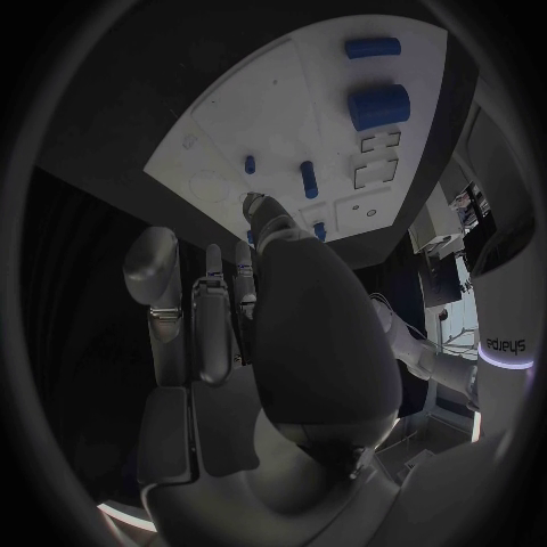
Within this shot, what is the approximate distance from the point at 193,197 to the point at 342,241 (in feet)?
1.25

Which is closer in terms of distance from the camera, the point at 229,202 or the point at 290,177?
the point at 290,177

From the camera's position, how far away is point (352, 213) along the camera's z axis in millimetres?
281

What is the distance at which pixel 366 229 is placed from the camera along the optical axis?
346mm

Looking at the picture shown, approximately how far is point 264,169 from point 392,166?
0.18m

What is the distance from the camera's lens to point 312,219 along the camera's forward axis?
11.74 inches

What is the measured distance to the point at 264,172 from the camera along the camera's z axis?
0.18 meters

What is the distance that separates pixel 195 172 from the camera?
17.3cm

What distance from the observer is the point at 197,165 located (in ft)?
0.54

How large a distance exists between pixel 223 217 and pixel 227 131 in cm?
15.3

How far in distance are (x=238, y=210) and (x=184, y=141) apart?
134 mm

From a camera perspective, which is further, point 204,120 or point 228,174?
point 228,174

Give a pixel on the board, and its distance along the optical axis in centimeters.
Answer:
(262, 103), 10.4 centimeters

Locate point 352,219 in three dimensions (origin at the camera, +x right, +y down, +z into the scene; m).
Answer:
(0.181, -0.094, 0.300)

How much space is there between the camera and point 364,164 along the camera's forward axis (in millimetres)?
162

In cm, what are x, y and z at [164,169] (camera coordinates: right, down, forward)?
(-13.8, -10.9, 15.5)

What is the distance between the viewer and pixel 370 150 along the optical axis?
0.477 ft

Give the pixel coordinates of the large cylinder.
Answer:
[380, 106]

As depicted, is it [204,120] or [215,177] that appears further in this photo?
[215,177]
